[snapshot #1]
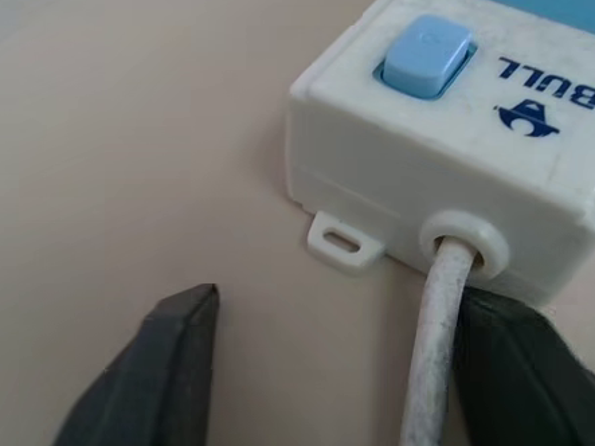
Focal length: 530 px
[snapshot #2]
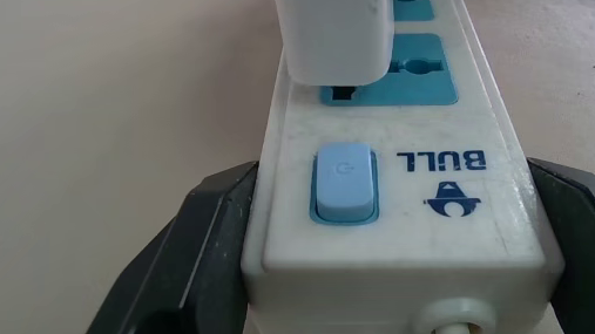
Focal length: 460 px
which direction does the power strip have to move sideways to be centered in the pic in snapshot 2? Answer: left
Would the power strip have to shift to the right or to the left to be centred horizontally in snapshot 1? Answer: left
